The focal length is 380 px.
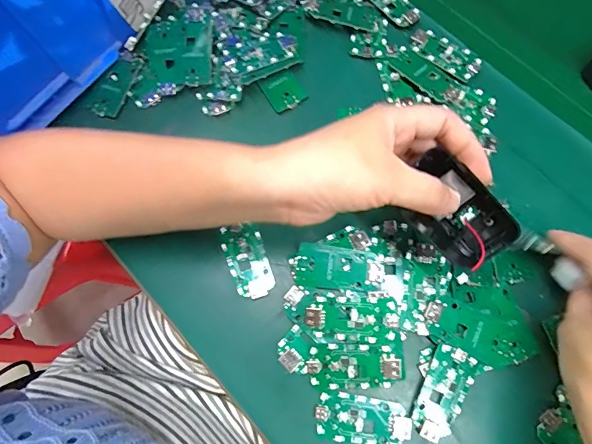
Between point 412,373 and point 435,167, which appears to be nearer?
point 435,167

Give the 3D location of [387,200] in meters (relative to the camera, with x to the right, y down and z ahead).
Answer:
(0.048, -0.011, 0.196)

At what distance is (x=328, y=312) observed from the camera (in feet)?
0.89

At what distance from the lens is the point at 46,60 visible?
0.985 ft

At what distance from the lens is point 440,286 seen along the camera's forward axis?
0.28 meters

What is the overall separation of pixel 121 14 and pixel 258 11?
0.12 meters

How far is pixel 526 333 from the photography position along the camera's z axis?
0.905ft

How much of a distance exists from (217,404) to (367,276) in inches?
8.26

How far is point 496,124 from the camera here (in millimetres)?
321

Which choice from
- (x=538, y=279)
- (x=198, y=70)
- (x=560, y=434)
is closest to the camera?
(x=560, y=434)

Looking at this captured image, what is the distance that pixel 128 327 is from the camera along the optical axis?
395mm

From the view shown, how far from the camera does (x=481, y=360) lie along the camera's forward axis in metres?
0.26

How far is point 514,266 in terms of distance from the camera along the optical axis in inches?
11.22

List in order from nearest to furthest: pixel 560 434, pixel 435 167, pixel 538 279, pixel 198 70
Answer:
1. pixel 435 167
2. pixel 560 434
3. pixel 538 279
4. pixel 198 70

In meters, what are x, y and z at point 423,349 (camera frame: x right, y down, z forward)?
(0.093, 0.093, 0.277)

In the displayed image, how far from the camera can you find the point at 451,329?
265 mm

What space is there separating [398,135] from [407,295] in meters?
0.12

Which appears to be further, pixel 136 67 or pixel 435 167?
pixel 136 67

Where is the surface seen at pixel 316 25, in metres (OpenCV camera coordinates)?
(0.019, -0.184, 0.353)

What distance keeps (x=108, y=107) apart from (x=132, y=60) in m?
0.05

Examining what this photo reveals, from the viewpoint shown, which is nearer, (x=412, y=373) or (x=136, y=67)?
(x=412, y=373)

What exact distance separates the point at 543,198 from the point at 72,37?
0.40m

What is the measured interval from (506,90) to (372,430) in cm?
29.8
